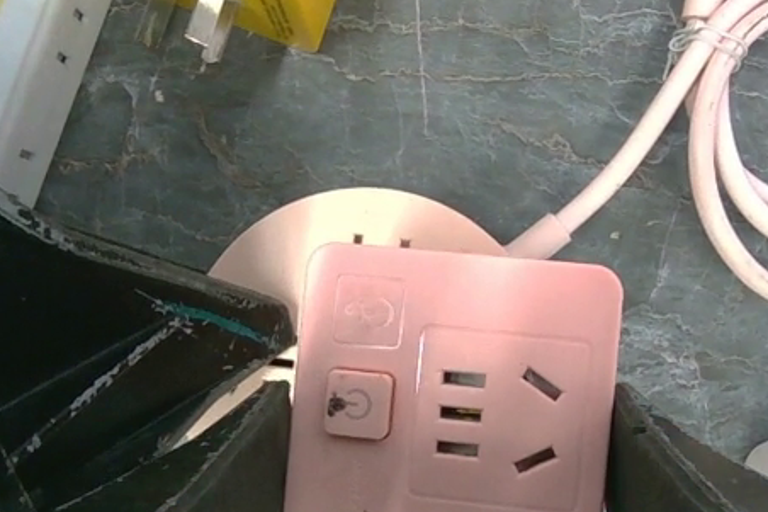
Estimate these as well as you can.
Q: Looking at this frame, how far are the fingertips from the pink cube plug at (452, 434)?
A: about 0.7 inches
Q: What is the projected distance from the fingertips to the round pink socket at (369, 218) along the approach direction?
A: about 2.5 inches
Q: How far to the left or right of where the gripper is pointing is the round pink socket at (369, 218)?
A: left: 0.8 inches
